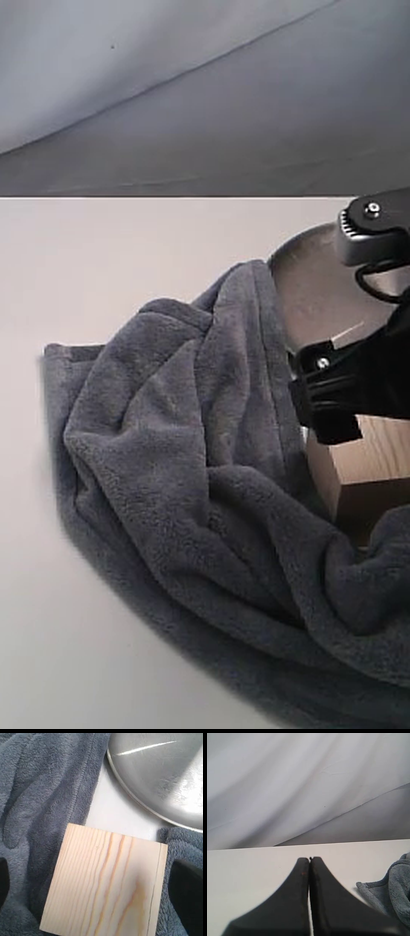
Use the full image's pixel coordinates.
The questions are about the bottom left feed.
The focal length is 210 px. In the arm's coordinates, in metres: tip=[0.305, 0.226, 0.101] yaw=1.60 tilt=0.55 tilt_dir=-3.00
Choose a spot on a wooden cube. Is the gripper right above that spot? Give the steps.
Wooden cube: pixel (107, 885)
Where the gripper would land: (90, 880)
Offset right in the picture ≈ 0.012 m
Offset up in the picture ≈ -0.002 m
Picture right, in the arm's axes = (cos(yaw), sin(yaw)) = (cos(1.60), sin(1.60)) = (-0.029, 1.000)
Picture up, in the arm's axes = (-sin(yaw), cos(yaw)) = (-1.000, -0.029)
Move = offset right × picture right + offset up × picture up = 0.012 × (-0.029, 1.000) + (-0.002) × (-1.000, -0.029) = (0.002, 0.012) m
New position = tip + move = (0.305, 0.226) + (0.002, 0.012) = (0.307, 0.238) m
Length of the move = √(0.002² + 0.012²) = 0.012 m
Lined up (within 0.02 m)? 0.012 < 0.02, so yes
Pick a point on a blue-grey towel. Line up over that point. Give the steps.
Blue-grey towel: pixel (36, 796)
Where the gripper would land: (90, 880)
Offset right in the picture ≈ -0.064 m
Offset up in the picture ≈ 0.086 m
Picture right, in the arm's axes = (cos(yaw), sin(yaw)) = (cos(1.60), sin(1.60)) = (-0.029, 1.000)
Picture up, in the arm's axes = (-sin(yaw), cos(yaw)) = (-1.000, -0.029)
Move = offset right × picture right + offset up × picture up = -0.064 × (-0.029, 1.000) + 0.086 × (-1.000, -0.029) = (-0.084, -0.066) m
New position = tip + move = (0.305, 0.226) + (-0.084, -0.066) = (0.221, 0.160) m
Length of the move = √((-0.084)² + (-0.066)²) = 0.107 m
Lined up already (within 0.02 m)? 0.107 ≥ 0.02, so no
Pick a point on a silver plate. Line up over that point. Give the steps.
Silver plate: pixel (167, 775)
Where the gripper would land: (90, 880)
Offset right in the picture ≈ 0.090 m
Offset up in the picture ≈ 0.121 m
Picture right, in the arm's axes = (cos(yaw), sin(yaw)) = (cos(1.60), sin(1.60)) = (-0.029, 1.000)
Picture up, in the arm's axes = (-sin(yaw), cos(yaw)) = (-1.000, -0.029)
Move = offset right × picture right + offset up × picture up = 0.090 × (-0.029, 1.000) + 0.121 × (-1.000, -0.029) = (-0.124, 0.086) m
New position = tip + move = (0.305, 0.226) + (-0.124, 0.086) = (0.181, 0.312) m
Length of the move = √((-0.124)² + 0.086²) = 0.151 m
Lined up already (within 0.02 m)? 0.151 ≥ 0.02, so no
